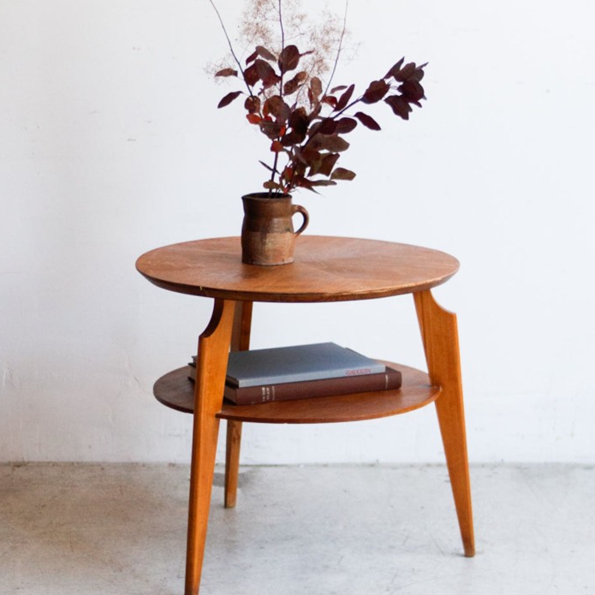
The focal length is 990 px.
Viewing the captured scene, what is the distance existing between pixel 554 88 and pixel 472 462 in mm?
1109

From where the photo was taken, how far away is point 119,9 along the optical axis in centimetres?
268

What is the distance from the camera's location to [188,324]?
2.85 metres

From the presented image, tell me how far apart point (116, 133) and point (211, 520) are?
108 centimetres

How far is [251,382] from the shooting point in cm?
212

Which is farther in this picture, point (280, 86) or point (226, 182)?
point (226, 182)

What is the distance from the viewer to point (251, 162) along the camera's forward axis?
2768 mm

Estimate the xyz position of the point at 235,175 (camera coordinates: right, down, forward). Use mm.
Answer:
(-173, -342, 2774)

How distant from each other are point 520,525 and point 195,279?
1.09 m

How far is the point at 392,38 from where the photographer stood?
2.71 metres

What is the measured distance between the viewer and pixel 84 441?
2898 millimetres

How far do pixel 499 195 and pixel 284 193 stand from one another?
2.80 ft

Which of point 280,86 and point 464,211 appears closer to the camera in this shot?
point 280,86

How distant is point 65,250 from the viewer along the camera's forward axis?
280cm

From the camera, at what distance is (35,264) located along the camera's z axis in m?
2.81

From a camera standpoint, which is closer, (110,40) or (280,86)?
(280,86)

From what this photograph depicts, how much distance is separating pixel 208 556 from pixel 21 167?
119 cm

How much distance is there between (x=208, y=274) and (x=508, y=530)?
1027mm

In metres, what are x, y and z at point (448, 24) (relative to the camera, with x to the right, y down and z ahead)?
(0.42, -0.76, 2.71)

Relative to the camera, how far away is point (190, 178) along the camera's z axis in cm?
277

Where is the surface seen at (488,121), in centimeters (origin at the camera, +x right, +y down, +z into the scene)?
(54, -50, 276)
